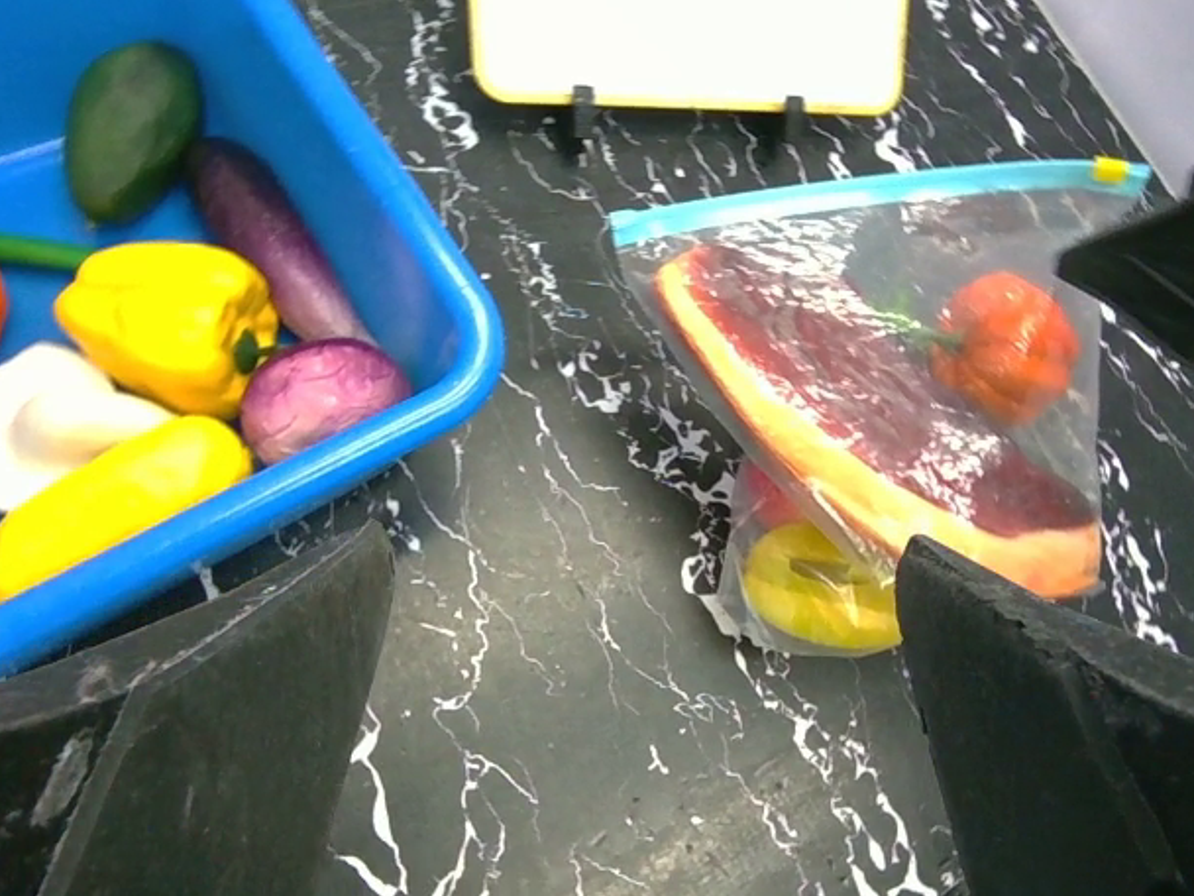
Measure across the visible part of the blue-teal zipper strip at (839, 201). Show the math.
Actual size ≈ 26.5 cm
Endpoints: (612, 223), (1149, 172)
Apparent size = √((1149 - 612)² + (223 - 172)²) = 539 px
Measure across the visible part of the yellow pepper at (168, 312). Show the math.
Actual size ≈ 7.2 cm
Endpoints: (129, 387), (205, 244)
Apparent size = √((205 - 129)² + (387 - 244)²) = 162 px
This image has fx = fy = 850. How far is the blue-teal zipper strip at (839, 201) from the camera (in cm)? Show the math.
Distance from the camera = focal length × actual size / apparent size = 850 × 26.5 / 539 = 41.8 cm
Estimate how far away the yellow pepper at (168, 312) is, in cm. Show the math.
Distance from the camera = focal length × actual size / apparent size = 850 × 7.2 / 162 = 37.8 cm
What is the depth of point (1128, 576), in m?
0.544
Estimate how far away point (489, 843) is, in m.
0.391
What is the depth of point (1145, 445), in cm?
58.6
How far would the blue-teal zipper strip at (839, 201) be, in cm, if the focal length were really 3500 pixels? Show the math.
Distance from the camera = focal length × actual size / apparent size = 3500 × 26.5 / 539 = 172.1 cm
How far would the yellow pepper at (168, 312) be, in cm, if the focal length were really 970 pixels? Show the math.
Distance from the camera = focal length × actual size / apparent size = 970 × 7.2 / 162 = 43.1 cm
